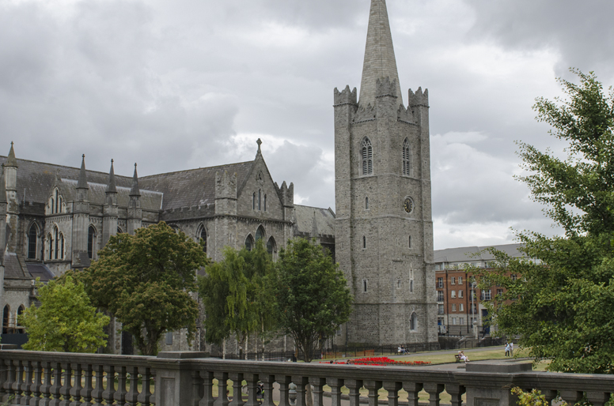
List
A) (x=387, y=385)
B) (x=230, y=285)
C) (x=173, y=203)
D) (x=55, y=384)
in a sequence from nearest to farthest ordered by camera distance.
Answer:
(x=387, y=385) < (x=55, y=384) < (x=230, y=285) < (x=173, y=203)

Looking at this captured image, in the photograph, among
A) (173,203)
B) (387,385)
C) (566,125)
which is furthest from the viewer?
(173,203)

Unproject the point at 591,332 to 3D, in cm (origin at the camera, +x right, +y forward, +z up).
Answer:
(546, 1395, -248)

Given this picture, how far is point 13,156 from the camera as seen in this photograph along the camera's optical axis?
6135cm

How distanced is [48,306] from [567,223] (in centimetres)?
2965

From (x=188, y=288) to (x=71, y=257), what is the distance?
18.0 meters

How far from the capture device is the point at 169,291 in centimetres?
4191

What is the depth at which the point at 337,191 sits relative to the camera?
243ft

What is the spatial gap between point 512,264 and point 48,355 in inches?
435

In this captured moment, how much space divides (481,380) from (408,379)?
0.90 meters

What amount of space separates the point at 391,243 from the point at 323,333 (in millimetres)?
22396

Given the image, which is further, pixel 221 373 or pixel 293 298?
pixel 293 298

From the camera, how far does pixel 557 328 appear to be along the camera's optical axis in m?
15.7

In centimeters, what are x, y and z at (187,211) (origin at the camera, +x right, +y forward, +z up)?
(-1063, 6361, -74)

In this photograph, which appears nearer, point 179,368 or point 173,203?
point 179,368

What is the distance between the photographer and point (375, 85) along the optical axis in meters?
73.5

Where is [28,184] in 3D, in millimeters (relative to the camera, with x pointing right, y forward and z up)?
(-24977, 63425, 1661)

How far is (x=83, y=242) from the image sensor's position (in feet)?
192

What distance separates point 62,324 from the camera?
37815 mm

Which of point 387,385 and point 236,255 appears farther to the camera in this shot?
point 236,255

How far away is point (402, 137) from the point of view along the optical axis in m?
73.0

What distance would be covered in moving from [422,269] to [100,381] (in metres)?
62.9

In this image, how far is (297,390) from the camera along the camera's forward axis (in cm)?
1067
